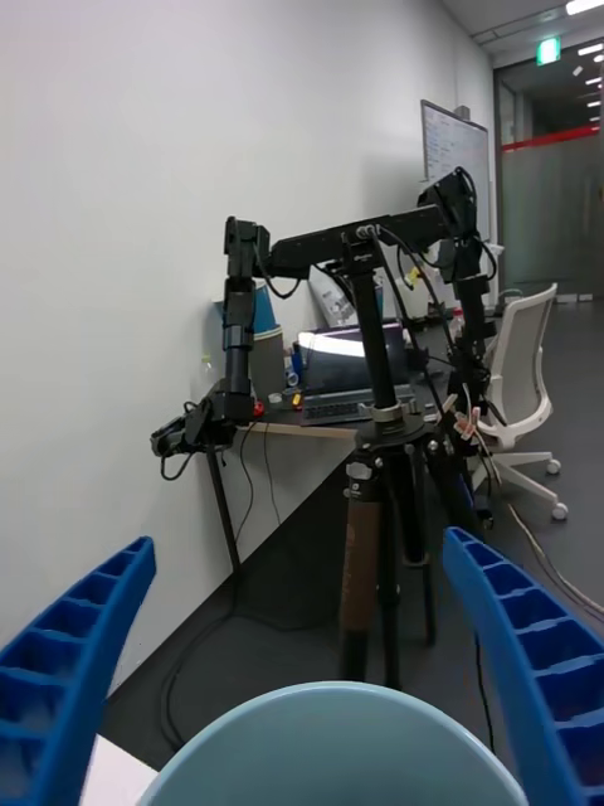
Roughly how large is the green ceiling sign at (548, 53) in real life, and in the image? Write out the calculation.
Actual size ≈ 23.1 cm
Edge pixels: (548, 39), (548, 63)
Apparent size = 63 - 39 = 24 px
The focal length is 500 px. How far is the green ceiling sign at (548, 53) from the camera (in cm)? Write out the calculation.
Depth = focal length · actual size / apparent size = 500 · 23.1 / 24 = 481.2 cm
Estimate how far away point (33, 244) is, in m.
1.234
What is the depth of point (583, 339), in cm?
446.8
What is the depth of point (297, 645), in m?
1.544
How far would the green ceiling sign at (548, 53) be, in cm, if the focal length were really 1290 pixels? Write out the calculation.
Depth = focal length · actual size / apparent size = 1290 · 23.1 / 24 = 1241.6 cm
